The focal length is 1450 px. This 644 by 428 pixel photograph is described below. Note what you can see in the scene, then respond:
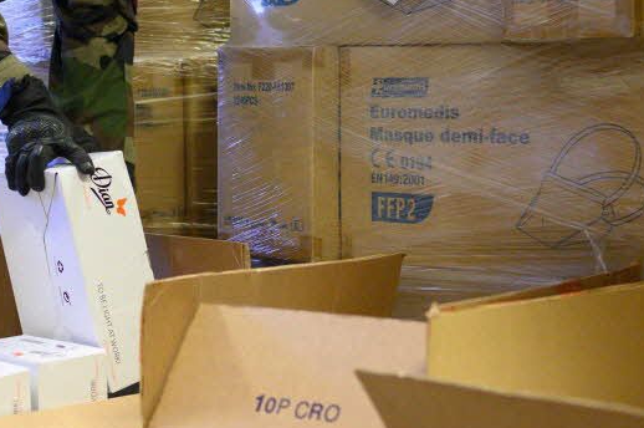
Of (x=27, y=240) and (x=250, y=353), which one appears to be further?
(x=27, y=240)

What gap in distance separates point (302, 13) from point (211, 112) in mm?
399

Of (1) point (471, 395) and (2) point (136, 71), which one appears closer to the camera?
(1) point (471, 395)

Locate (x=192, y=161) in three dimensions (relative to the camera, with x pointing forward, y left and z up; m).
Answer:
(2.60, 0.23, 0.09)

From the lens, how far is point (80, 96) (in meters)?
2.30

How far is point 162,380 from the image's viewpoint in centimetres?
172

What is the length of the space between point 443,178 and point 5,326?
790mm

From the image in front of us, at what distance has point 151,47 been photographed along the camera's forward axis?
8.45 feet

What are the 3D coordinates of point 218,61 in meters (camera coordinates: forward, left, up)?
(2.40, 0.17, 0.25)

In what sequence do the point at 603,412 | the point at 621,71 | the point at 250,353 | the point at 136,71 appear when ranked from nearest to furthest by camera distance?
the point at 603,412 < the point at 250,353 < the point at 621,71 < the point at 136,71

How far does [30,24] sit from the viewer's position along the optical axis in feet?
8.29

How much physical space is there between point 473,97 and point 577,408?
95 cm

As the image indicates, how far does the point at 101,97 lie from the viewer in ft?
7.59

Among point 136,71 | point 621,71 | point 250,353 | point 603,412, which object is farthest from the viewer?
point 136,71

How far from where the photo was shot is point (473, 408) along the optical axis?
129 centimetres

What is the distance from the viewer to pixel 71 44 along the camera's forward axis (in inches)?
91.2

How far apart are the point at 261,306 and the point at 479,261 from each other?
45cm

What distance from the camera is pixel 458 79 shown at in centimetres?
213

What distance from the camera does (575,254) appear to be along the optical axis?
2067 mm

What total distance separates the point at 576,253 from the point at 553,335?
48cm

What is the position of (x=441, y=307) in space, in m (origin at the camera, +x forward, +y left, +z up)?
(1.46, -0.12, -0.09)

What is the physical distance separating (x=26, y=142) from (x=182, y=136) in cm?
62

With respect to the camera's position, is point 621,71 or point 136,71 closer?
point 621,71
